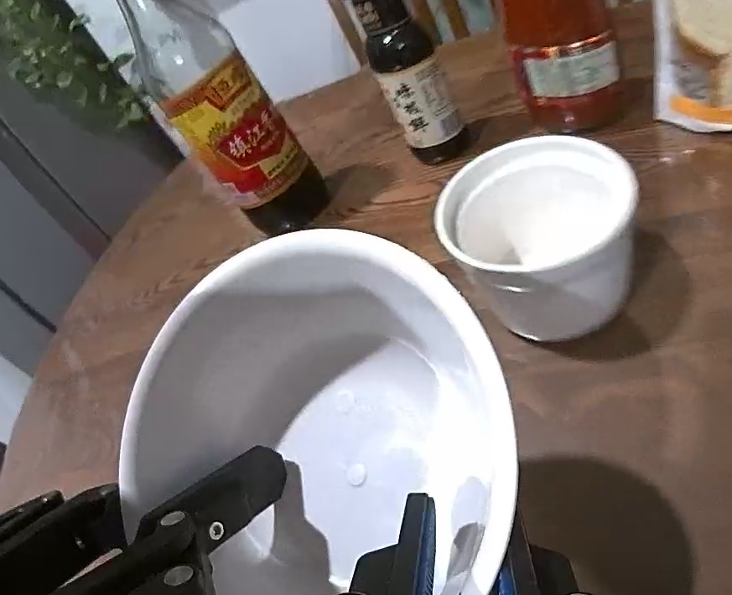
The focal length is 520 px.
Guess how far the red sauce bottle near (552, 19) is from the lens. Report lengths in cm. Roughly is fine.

26

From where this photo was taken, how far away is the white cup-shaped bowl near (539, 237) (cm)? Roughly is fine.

24

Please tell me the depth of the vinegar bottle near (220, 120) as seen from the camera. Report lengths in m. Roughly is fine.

0.31

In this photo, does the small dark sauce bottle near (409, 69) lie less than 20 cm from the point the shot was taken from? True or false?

false

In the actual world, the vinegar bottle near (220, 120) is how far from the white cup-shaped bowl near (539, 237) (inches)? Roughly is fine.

8

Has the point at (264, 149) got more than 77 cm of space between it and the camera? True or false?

false

